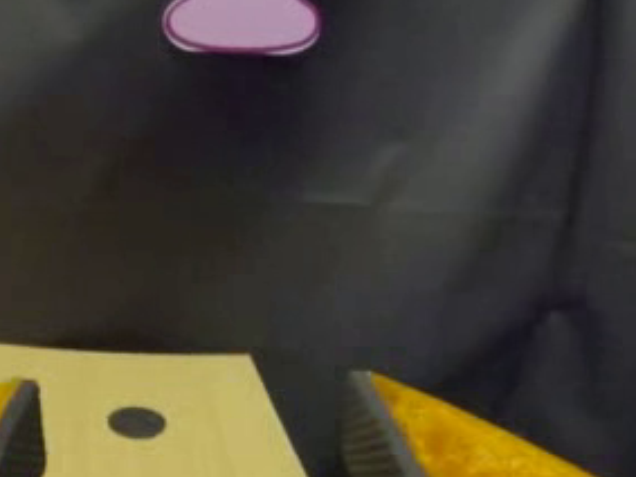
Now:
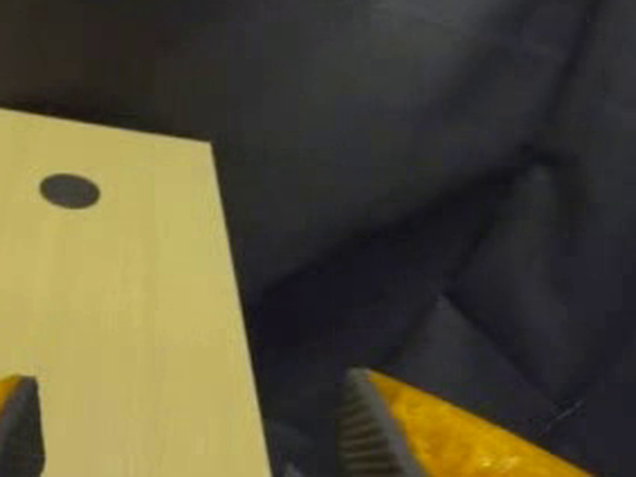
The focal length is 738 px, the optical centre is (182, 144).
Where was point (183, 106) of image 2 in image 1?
[222, 327]
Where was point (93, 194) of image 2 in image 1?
[160, 423]
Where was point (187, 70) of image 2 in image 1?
[224, 294]
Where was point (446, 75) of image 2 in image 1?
[464, 259]
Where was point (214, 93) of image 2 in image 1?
[250, 310]
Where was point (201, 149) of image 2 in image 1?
[243, 361]
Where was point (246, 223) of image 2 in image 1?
[299, 425]
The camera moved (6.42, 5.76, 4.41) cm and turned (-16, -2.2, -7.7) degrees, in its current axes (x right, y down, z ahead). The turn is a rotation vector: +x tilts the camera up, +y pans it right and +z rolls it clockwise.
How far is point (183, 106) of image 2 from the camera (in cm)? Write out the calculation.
Same point in image 1: (222, 327)
Lens distortion: too large to triangulate
Depth ~ 79.9 cm
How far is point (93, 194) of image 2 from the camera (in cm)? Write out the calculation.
Same point in image 1: (160, 423)
Lens distortion: too large to triangulate
Depth ~ 68.3 cm
